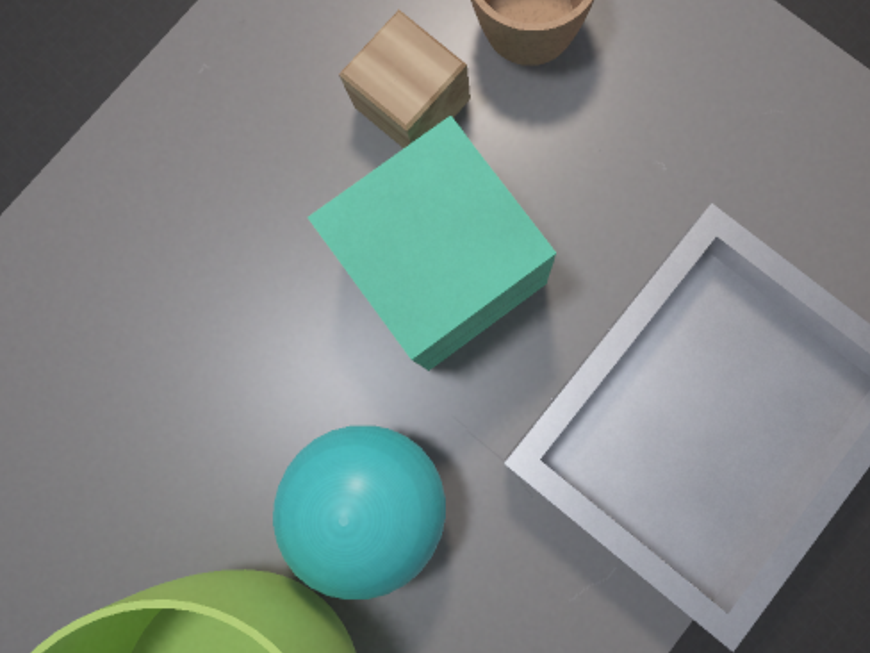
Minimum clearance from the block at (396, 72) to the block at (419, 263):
1.4 cm
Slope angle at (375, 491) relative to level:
25 degrees
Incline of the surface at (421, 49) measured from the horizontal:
0 degrees
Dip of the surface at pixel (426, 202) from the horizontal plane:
0 degrees
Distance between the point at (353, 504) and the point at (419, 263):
7.6 cm
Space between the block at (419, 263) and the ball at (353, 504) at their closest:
2.4 cm
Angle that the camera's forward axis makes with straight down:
8 degrees
